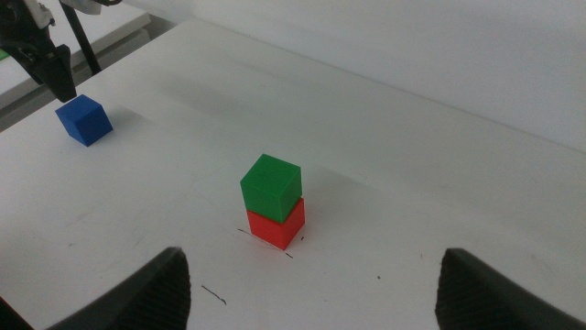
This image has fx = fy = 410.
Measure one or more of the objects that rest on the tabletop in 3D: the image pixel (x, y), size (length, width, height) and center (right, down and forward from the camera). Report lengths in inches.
1. red cube: [279, 235]; [2.7, 1.4, 1.7]; [-0.7, 3.1, 19.9] in

